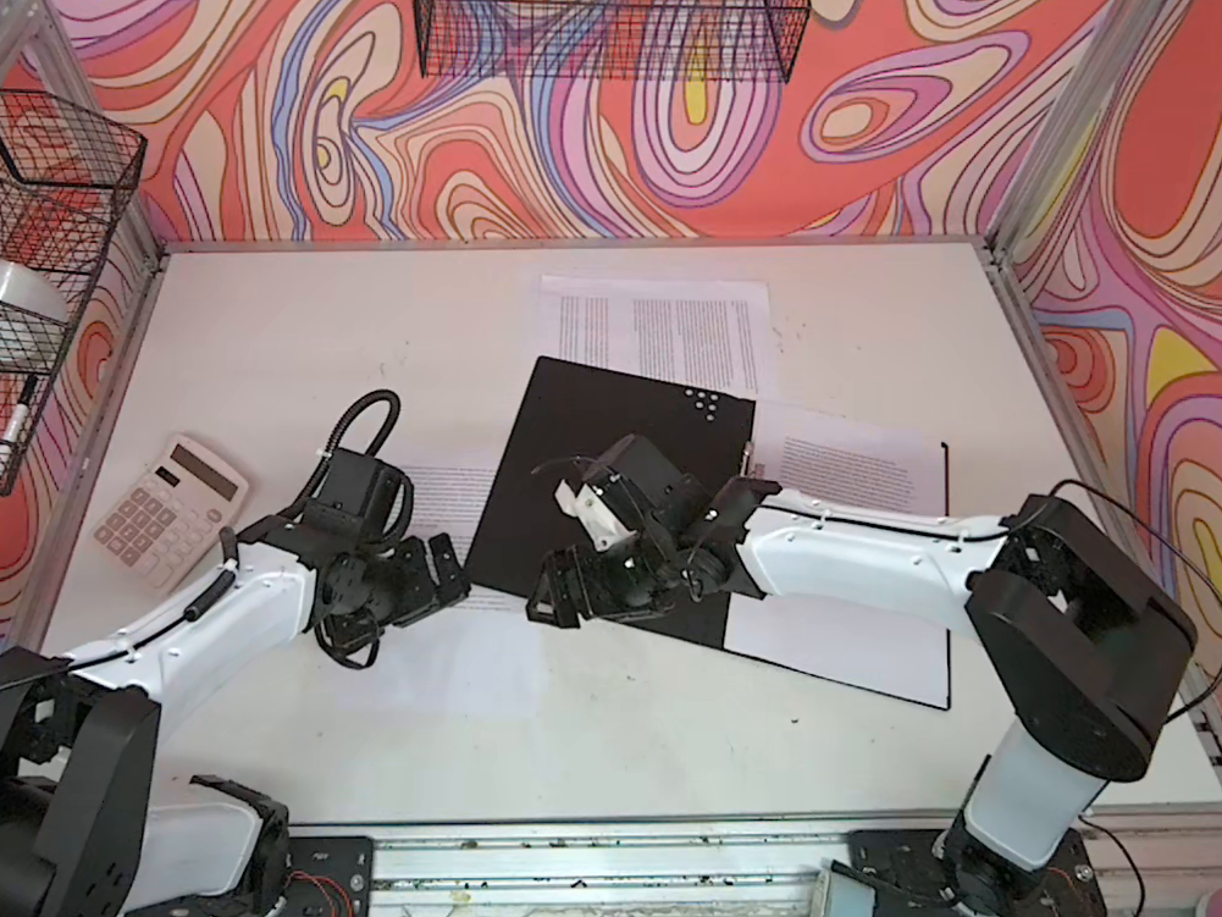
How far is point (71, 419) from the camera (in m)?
1.07
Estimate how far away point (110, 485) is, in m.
0.99
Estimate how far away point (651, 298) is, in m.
1.18
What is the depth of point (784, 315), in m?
1.17
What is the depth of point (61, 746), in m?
0.47
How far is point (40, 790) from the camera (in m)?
0.46
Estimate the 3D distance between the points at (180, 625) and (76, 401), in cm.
67.9
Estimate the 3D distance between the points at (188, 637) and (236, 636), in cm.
3.8
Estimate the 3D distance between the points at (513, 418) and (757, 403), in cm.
29.1
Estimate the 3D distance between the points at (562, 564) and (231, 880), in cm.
33.5
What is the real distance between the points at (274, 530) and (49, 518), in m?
0.52
